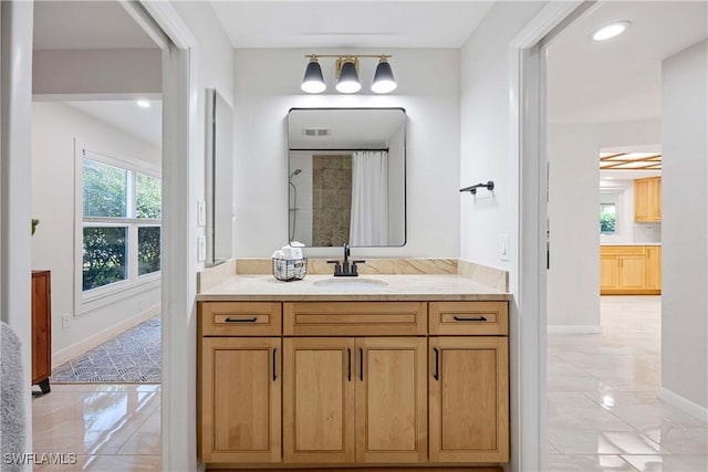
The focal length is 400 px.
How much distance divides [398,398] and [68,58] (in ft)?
9.81

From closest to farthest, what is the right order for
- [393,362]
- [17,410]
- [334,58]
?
[17,410] → [393,362] → [334,58]

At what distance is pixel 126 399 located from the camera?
2697mm

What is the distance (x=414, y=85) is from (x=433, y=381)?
5.84ft

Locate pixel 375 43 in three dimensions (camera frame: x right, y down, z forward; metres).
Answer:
(0.13, -1.18, 2.44)

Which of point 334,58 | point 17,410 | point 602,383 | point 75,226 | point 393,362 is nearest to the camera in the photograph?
point 17,410

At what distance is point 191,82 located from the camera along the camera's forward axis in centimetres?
175

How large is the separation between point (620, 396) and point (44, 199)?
4.79 metres

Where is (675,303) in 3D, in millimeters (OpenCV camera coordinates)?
(2096, 440, 2602)

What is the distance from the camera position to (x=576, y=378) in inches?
121

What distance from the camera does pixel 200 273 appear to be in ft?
6.06

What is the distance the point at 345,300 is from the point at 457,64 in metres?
1.70

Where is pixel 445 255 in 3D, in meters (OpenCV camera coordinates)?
(0.59, 0.13, 2.57)

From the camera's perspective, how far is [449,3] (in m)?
2.03

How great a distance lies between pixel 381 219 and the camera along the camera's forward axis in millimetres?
2566

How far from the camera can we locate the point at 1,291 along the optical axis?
2.72 ft

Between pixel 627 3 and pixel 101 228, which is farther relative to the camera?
pixel 101 228

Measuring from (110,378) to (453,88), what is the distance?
10.7 feet

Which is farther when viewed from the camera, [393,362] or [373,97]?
[373,97]

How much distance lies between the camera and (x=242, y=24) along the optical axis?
221 centimetres

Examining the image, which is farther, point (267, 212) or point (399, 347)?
point (267, 212)

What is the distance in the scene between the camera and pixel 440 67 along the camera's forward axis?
2537mm

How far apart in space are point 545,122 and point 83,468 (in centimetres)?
272
